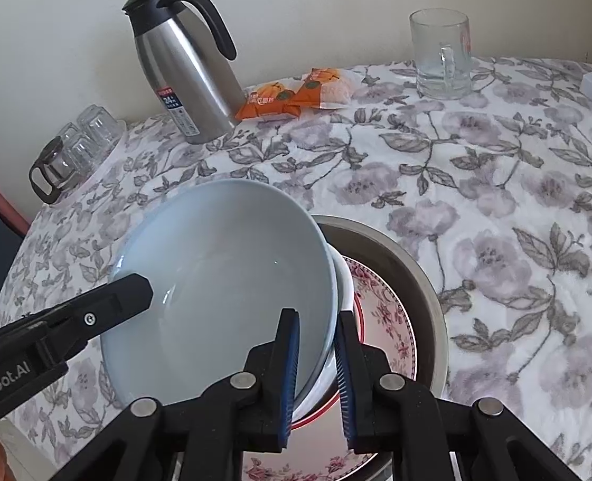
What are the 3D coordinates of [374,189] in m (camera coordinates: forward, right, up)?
(0.334, 0.083, 0.054)

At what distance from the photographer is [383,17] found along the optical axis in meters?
0.44

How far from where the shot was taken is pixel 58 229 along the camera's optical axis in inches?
21.21

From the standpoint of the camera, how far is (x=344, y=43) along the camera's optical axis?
0.49m

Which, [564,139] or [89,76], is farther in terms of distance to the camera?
[89,76]

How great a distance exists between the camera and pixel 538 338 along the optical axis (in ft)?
0.64

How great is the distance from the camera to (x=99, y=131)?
58.9 cm

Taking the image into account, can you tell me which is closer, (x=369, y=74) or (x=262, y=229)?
(x=262, y=229)

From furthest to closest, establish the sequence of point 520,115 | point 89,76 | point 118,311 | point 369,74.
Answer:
point 89,76 → point 369,74 → point 520,115 → point 118,311

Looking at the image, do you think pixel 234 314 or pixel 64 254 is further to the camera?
pixel 64 254

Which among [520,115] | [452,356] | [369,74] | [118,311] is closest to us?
[118,311]

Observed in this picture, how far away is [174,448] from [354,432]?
45mm

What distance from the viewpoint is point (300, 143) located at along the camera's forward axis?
0.41 metres

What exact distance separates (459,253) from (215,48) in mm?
431

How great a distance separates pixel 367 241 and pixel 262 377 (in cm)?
17.2

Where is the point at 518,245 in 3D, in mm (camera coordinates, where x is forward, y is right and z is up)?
(244, 200, -6)

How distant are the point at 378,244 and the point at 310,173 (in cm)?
17.1

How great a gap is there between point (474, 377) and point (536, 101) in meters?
0.38

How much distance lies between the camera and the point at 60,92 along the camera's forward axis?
627mm

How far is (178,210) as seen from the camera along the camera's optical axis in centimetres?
15.3

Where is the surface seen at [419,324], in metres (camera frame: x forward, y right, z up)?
(0.189, 0.077, -0.053)

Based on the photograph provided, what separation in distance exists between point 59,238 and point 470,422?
2.249 feet

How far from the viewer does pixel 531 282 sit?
22.2 centimetres
